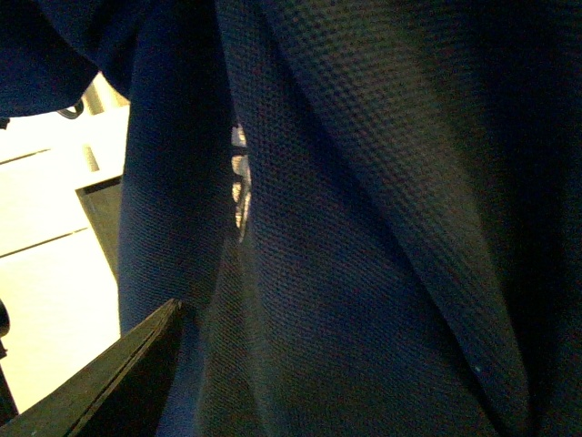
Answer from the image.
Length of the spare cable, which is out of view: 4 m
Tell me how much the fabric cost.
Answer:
Can't tell from the photo.
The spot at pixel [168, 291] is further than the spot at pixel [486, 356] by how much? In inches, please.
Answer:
1.6 in.
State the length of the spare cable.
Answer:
The spare cable is 4 m long.
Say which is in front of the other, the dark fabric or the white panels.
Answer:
The dark fabric is in front of the white panels.
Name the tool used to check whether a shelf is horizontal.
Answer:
A spirit level.
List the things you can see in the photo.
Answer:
There is a large piece of dark blue fabric, white panels that look like drawer fronts, and a dark strip-like edge at the lower left.
